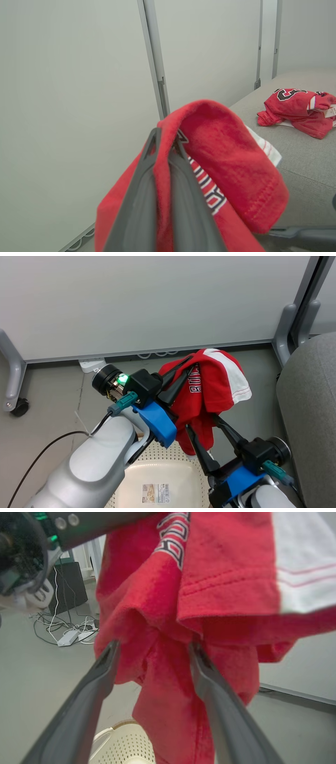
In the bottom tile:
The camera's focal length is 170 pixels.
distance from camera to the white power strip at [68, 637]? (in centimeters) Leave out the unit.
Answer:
114.4
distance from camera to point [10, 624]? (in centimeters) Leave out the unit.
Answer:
148.6
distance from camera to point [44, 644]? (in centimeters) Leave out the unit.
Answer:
114.4
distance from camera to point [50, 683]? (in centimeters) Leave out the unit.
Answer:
79.9
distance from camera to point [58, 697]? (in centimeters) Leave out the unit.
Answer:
72.2
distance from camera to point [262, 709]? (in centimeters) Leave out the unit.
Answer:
65.9
